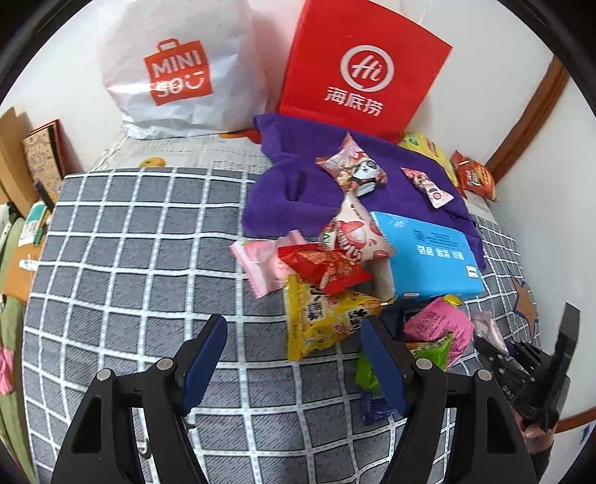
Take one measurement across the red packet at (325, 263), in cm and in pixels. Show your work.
Real span: about 3.5 cm
Edges: (309, 283), (337, 249)
Span in the image = sqrt((337 - 309)^2 + (283 - 249)^2) = 44 px
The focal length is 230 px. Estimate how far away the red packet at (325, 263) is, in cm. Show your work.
Distance from the camera = focal length * real span / span in the image = 230 * 3.5 / 44 = 18.3 cm
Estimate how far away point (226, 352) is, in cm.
16.4
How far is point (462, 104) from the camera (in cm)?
35.5
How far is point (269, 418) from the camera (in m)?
0.141
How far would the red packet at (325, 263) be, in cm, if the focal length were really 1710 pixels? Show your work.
Distance from the camera = focal length * real span / span in the image = 1710 * 3.5 / 44 = 136.0 cm
